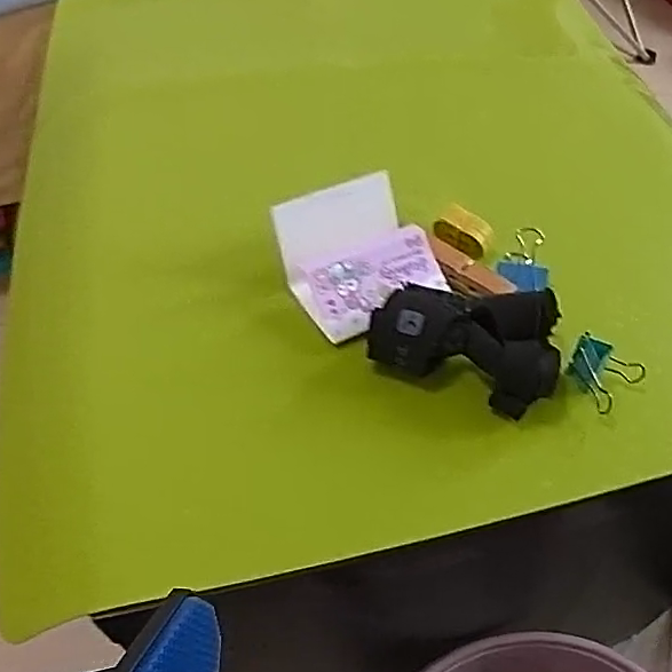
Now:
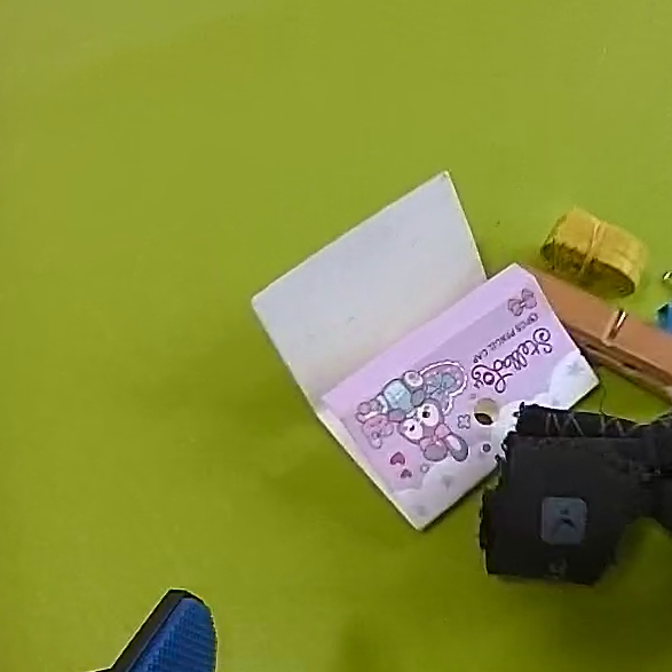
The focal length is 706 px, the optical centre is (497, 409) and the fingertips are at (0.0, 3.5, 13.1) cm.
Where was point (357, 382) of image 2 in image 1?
[317, 260]
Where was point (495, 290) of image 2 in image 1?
[400, 233]
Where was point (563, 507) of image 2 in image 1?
[411, 316]
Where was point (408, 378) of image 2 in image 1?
[344, 263]
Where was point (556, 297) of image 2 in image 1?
[436, 246]
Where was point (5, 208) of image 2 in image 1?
[107, 158]
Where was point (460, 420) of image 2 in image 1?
[368, 292]
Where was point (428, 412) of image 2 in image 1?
[352, 283]
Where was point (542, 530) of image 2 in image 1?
[398, 324]
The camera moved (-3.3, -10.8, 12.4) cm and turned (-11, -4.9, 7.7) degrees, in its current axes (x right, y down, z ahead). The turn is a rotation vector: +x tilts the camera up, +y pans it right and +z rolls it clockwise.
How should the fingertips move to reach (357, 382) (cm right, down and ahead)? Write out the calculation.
In image 1: (317, 260)
Lens distortion: small
With the camera's turn undone = (317, 260) rotated by (11, 4.9, -7.7) degrees = (343, 139)
Parallax in y = 139 - 382 = -243 px
Pixels from centre = 139 - 409 = -270 px
Depth = (focal length * move down - pixels from centre * move ahead) / parallax = (706 * (-10.8) - (-270) * 12.4) / (-243) = (-7624.8 - (-3348)) / (-243) = -4276.8 / (-243) = 17.6 cm
Right of the camera = (x - centre x) * depth / focal length = (357 - 497) * 17.6 / 706 = -3.5 cm
Down from the camera = (y - centre y) * depth / focal length = (382 - 409) * 17.6 / 706 = -0.7 cm
Offset = (right, down, depth) - fingertips = (-3.5, -0.7, 17.6) - (0.0, 3.5, 13.1) = (-3.5, -4.2, 4.5) cm
Between the fingers? no
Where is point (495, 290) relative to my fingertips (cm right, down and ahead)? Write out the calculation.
In image 1: (400, 233)
Lens distortion: small
With the camera's turn undone = (400, 233) rotated by (11, 4.9, -7.7) degrees = (423, 95)
Parallax in y = 95 - 290 = -195 px
Pixels from centre = 95 - 409 = -314 px
Depth = (focal length * move down - pixels from centre * move ahead) / parallax = (706 * (-10.8) - (-314) * 12.4) / (-195) = (-7624.8 - (-3893.6)) / (-195) = -3731.2 / (-195) = 19.1 cm
Right of the camera = (x - centre x) * depth / focal length = (495 - 497) * 19.1 / 706 = -0.1 cm
Down from the camera = (y - centre y) * depth / focal length = (290 - 409) * 19.1 / 706 = -3.2 cm
Offset = (right, down, depth) - fingertips = (-0.1, -3.2, 19.1) - (0.0, 3.5, 13.1) = (-0.1, -6.7, 6.0) cm
Between the fingers? no
